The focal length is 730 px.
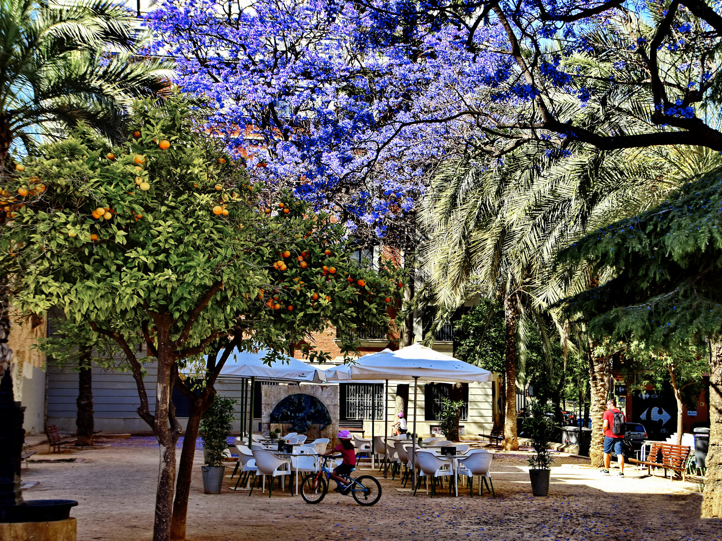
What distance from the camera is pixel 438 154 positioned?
16.1 meters

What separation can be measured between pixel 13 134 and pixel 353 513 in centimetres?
866

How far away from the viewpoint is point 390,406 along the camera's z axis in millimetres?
30168

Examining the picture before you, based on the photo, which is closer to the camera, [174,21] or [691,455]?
[691,455]

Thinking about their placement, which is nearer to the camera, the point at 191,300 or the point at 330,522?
the point at 191,300

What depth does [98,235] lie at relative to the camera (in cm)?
599

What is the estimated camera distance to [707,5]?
335 inches

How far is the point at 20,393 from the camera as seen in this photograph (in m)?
21.8

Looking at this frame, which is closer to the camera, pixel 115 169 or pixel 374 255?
pixel 115 169

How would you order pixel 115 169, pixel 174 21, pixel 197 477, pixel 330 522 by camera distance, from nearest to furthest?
pixel 115 169, pixel 330 522, pixel 197 477, pixel 174 21

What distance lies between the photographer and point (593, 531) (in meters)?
9.85

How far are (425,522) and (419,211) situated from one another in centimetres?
1142

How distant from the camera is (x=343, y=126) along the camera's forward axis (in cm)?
1650

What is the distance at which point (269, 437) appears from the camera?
16.1 meters

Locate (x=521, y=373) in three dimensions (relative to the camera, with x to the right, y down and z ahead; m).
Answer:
(5.21, 3.35, 23.49)

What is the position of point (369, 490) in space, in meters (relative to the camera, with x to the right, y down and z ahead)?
(0.14, 3.59, 11.84)

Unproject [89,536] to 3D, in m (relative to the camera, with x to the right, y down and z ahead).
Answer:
(-3.13, 3.07, 8.43)

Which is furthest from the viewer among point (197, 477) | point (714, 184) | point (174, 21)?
point (174, 21)

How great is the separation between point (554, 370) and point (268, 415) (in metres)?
13.6

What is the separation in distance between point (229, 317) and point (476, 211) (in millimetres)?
10580

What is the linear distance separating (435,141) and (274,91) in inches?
204

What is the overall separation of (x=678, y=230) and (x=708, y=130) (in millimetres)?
1821

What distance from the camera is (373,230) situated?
806 inches
